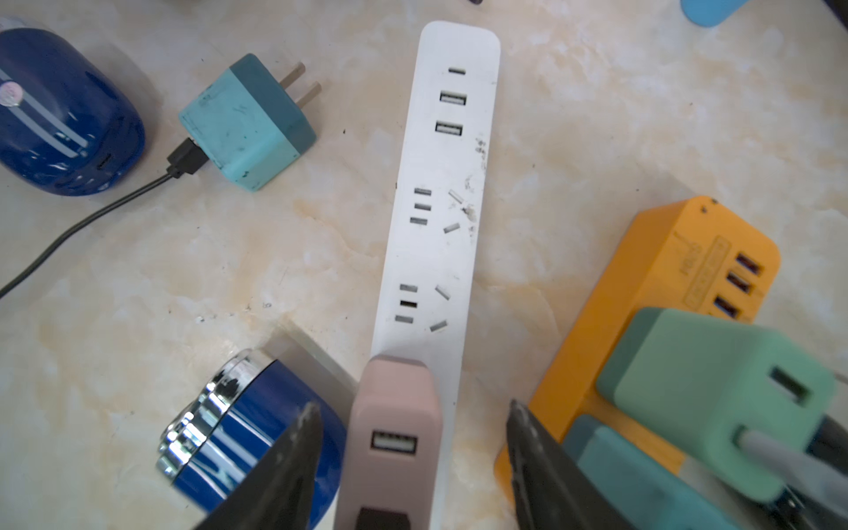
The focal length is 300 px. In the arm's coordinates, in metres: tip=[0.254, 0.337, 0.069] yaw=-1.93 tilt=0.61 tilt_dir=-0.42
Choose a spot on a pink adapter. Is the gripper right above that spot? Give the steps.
Pink adapter: at (391, 391)
Spot straight below the gripper: (416, 423)
Error right in the picture ≈ -0.008 m
Error up in the picture ≈ 0.012 m
Picture right, in the arm's axes = (cos(yaw), sin(yaw)) = (cos(-1.93), sin(-1.93)) = (-0.352, -0.936)
Picture up, in the arm's axes = (-sin(yaw), cos(yaw)) = (0.936, -0.352)
Move = error right × picture right + error up × picture up = -0.008 × (-0.352, -0.936) + 0.012 × (0.936, -0.352) = (0.014, 0.003) m
New position = tip + move = (0.254, 0.337) + (0.014, 0.003) = (0.268, 0.340) m
Length of the move = √(0.014² + 0.003²) = 0.014 m
Lined up (within 0.02 m)? 0.014 < 0.02, so yes
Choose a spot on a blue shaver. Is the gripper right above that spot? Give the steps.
Blue shaver: at (256, 403)
Spot straight below the gripper: (416, 423)
Error right in the picture ≈ -0.062 m
Error up in the picture ≈ -0.002 m
Picture right, in the arm's axes = (cos(yaw), sin(yaw)) = (cos(-1.93), sin(-1.93)) = (-0.352, -0.936)
Picture up, in the arm's axes = (-sin(yaw), cos(yaw)) = (0.936, -0.352)
Move = error right × picture right + error up × picture up = -0.062 × (-0.352, -0.936) + (-0.002) × (0.936, -0.352) = (0.020, 0.059) m
New position = tip + move = (0.254, 0.337) + (0.020, 0.059) = (0.274, 0.396) m
Length of the move = √(0.020² + 0.059²) = 0.062 m
Lined up (within 0.02 m)? 0.062 ≥ 0.02, so no
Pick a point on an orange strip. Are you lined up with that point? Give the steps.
Orange strip: at (642, 284)
Spot straight below the gripper: (416, 423)
Error right in the picture ≈ 0.100 m
Error up in the picture ≈ 0.044 m
Picture right, in the arm's axes = (cos(yaw), sin(yaw)) = (cos(-1.93), sin(-1.93)) = (-0.352, -0.936)
Picture up, in the arm's axes = (-sin(yaw), cos(yaw)) = (0.936, -0.352)
Move = error right × picture right + error up × picture up = 0.100 × (-0.352, -0.936) + 0.044 × (0.936, -0.352) = (0.006, -0.109) m
New position = tip + move = (0.254, 0.337) + (0.006, -0.109) = (0.260, 0.228) m
Length of the move = √(0.006² + (-0.109)²) = 0.109 m
Lined up (within 0.02 m)? 0.109 ≥ 0.02, so no
